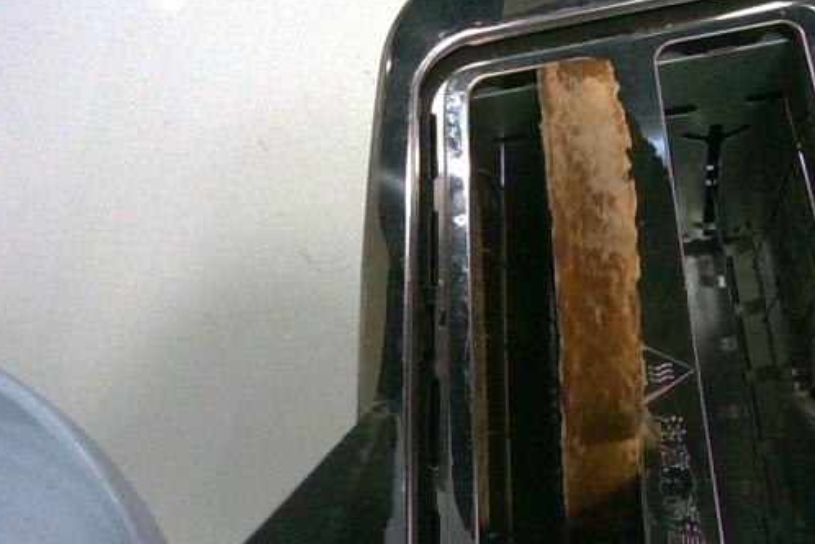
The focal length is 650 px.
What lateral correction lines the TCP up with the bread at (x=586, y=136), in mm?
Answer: right 9
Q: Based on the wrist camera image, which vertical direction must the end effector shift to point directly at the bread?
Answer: up
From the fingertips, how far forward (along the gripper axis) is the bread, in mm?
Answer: 59
